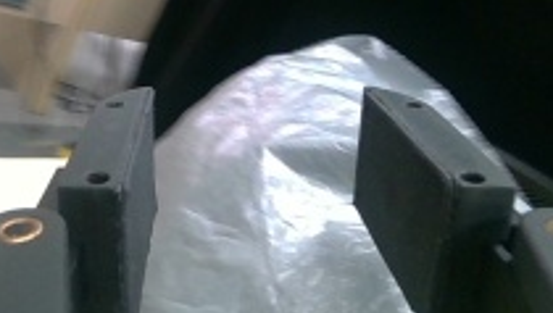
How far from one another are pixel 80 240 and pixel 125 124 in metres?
0.02

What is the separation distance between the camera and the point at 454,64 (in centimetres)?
133.5

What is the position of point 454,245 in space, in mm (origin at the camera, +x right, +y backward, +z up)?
(24, -83, -12)

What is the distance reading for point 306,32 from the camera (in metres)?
1.58

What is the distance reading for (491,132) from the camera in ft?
4.25

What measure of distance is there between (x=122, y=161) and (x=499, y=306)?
5.4cm

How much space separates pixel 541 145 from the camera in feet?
4.06

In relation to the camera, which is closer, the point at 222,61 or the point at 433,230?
the point at 433,230

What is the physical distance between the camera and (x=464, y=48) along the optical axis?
131.8 cm

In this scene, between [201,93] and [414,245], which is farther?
[201,93]

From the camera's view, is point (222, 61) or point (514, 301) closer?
point (514, 301)

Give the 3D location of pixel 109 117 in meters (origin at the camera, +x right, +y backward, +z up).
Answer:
(-0.028, -0.093, 0.007)

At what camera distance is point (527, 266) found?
71 mm

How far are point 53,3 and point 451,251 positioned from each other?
168.2cm

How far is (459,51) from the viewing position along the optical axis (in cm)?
132.4

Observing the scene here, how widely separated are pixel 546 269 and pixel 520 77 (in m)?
1.29

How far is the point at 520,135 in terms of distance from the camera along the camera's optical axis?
1.26 metres

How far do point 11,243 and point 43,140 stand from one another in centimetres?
172.9

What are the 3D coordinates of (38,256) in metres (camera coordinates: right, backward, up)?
(-0.027, -0.063, -0.011)

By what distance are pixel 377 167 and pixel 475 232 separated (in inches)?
1.03

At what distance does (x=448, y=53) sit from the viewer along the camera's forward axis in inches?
52.82
